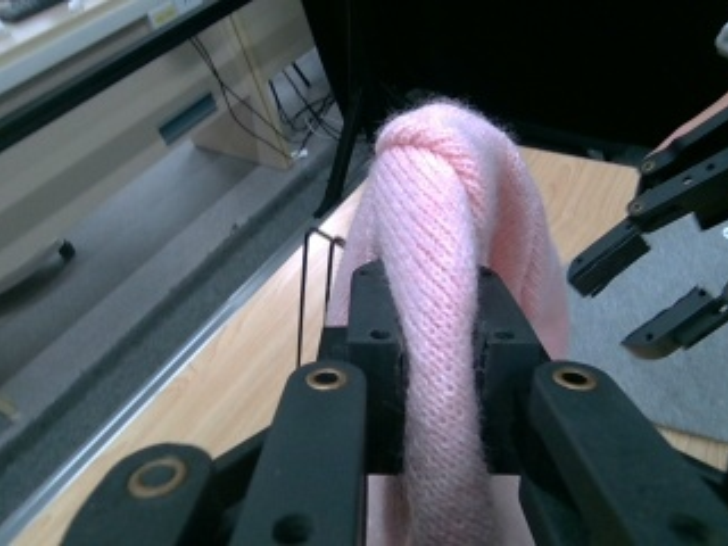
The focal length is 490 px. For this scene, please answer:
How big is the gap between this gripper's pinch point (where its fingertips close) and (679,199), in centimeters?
17.8

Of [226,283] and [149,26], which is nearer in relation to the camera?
[149,26]

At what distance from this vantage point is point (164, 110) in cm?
141.6

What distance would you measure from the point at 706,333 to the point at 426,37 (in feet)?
5.102

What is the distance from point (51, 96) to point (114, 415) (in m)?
0.784

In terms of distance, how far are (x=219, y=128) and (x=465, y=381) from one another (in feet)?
6.581

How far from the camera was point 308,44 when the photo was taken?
177.4 centimetres

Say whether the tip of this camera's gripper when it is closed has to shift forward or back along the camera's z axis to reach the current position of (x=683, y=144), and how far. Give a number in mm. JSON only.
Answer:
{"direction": "forward", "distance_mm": 114}

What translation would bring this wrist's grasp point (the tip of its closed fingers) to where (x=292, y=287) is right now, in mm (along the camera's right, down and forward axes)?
(-97, 11, 478)

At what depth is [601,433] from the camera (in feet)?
0.197

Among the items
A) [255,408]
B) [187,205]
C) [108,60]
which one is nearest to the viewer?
[255,408]

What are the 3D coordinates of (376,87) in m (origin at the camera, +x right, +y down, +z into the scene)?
(0.040, -0.594, 1.572)

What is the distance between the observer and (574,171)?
0.621 m

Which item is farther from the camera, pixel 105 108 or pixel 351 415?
pixel 105 108

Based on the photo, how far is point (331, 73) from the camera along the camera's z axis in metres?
1.534

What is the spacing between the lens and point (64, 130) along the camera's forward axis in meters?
1.232

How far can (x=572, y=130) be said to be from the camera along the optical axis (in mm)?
1477

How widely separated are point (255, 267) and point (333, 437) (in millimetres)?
1494

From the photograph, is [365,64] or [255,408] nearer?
[255,408]

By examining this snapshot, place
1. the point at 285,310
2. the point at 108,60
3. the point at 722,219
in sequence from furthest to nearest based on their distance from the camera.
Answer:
the point at 108,60 → the point at 285,310 → the point at 722,219

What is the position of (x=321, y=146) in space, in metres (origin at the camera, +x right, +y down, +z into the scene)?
(-0.163, -0.492, 1.917)

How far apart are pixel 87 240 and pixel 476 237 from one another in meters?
2.018

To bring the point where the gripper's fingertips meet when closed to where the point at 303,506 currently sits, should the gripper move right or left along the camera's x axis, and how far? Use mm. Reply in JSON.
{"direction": "left", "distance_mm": 18}

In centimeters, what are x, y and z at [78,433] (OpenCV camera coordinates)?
(-72.4, 40.7, 124.8)

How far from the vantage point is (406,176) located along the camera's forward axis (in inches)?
3.79

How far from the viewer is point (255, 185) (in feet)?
5.997

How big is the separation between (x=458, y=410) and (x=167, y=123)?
1.551m
